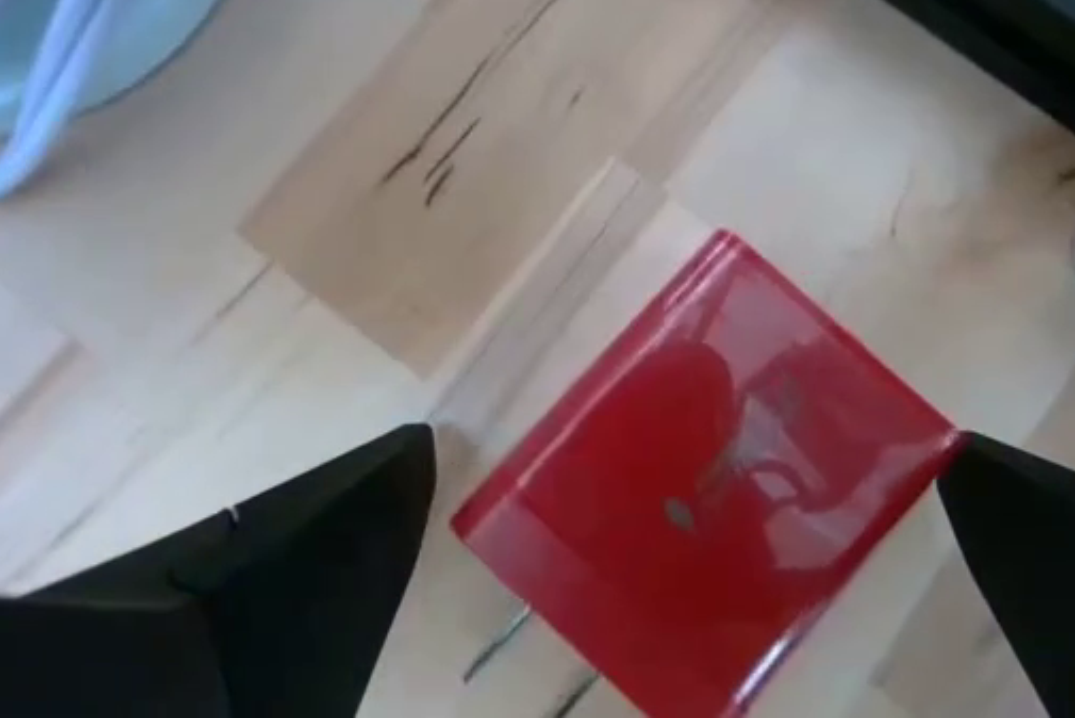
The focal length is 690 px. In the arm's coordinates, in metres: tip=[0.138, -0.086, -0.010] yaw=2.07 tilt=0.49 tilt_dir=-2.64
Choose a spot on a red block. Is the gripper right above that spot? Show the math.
Red block: pixel (705, 474)
Going straight down, the gripper lands at: (693, 455)
Error right in the image ~ 0.000 m
Error up in the image ~ -0.001 m
Image right, in the arm's axes = (cos(yaw), sin(yaw)) = (cos(2.07), sin(2.07)) = (-0.479, 0.878)
Image up, in the arm's axes = (-sin(yaw), cos(yaw)) = (-0.878, -0.479)
Move = error right * image right + error up * image up = 0.000 * (-0.479, 0.878) + (-0.001) * (-0.878, -0.479) = (0.001, 0.000) m
Goal = tip + move = (0.138, -0.086) + (0.001, 0.000) = (0.139, -0.086) m
Length of the move = sqrt(0.001**2 + 0.000**2) = 0.001 m
Lined up (within 0.02 m)? 0.001 < 0.02, so yes
